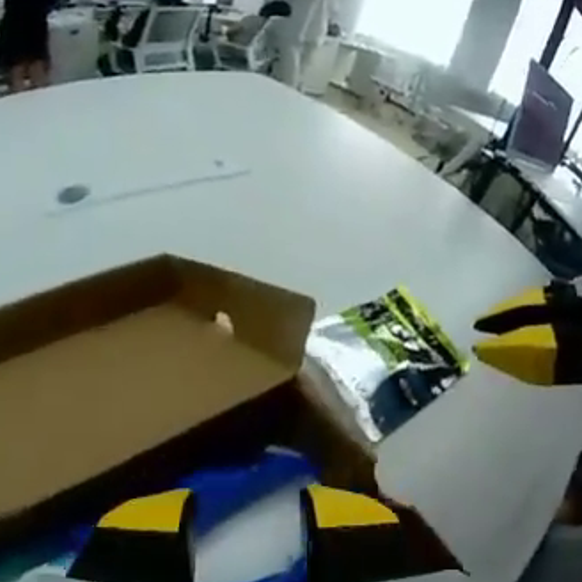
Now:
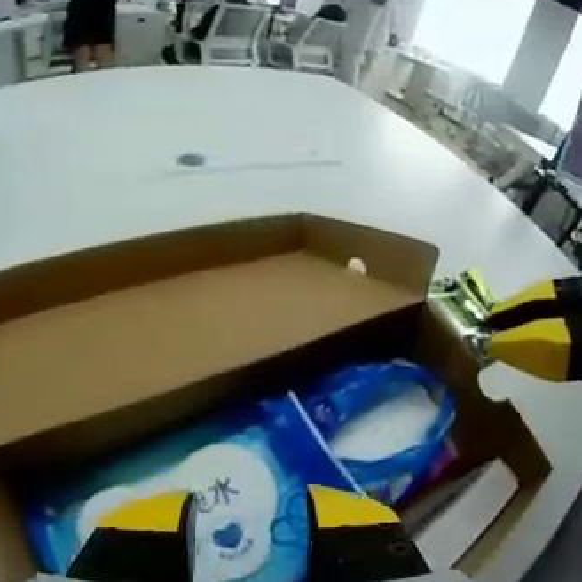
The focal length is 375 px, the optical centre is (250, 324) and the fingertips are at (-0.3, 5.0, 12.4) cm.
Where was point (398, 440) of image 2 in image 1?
[253, 566]
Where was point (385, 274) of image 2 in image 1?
[252, 337]
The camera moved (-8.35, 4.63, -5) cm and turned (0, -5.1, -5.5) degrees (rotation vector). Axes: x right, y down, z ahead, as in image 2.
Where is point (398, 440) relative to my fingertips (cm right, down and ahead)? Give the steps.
Same point in image 1: (253, 566)
Lens distortion: too large to triangulate
Depth ≈ 21.7 cm
Right of the camera ≈ 9.4 cm
Down from the camera ≈ 7.4 cm
From the fingertips = (right, down, depth) - fingertips = (9.4, 7.4, 21.7) - (-0.3, 5.0, 12.4) = (9.7, 2.4, 9.3) cm
Would the fingertips close on that exact spot? no
